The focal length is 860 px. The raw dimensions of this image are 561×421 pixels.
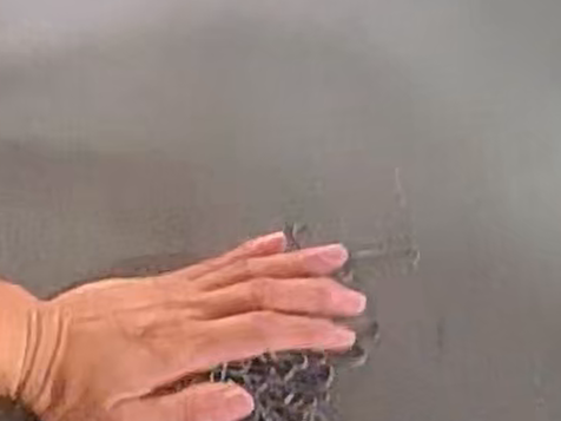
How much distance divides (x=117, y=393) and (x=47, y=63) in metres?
0.208

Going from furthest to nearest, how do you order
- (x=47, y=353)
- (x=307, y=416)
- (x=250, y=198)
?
(x=250, y=198)
(x=307, y=416)
(x=47, y=353)

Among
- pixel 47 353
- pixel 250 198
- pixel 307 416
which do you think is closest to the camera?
pixel 47 353

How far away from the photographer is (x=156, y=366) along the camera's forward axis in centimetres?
37.5

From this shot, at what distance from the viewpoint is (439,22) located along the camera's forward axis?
1.660ft

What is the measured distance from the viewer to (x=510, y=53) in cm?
49.7

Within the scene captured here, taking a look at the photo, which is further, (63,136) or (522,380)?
(63,136)

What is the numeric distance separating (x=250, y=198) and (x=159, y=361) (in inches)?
4.59

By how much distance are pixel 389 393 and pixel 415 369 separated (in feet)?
0.057

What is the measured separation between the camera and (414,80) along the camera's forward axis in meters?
0.492

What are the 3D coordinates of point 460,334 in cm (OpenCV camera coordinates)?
(9.0, 6.2, 43.0)

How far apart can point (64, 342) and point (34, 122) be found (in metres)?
0.147

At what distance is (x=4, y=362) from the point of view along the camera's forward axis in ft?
1.200

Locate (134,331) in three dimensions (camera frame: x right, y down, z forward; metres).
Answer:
(-0.063, 0.052, 0.382)

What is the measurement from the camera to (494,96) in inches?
19.16

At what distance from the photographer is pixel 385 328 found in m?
0.428

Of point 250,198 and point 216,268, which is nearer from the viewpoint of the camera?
point 216,268

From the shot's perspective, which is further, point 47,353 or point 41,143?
point 41,143

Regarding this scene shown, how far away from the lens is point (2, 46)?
1.604 feet

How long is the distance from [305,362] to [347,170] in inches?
4.29

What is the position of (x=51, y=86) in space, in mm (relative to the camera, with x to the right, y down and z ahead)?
(-127, -69, 484)

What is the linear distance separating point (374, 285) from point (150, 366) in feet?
0.401

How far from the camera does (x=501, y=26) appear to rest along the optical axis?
50.4cm
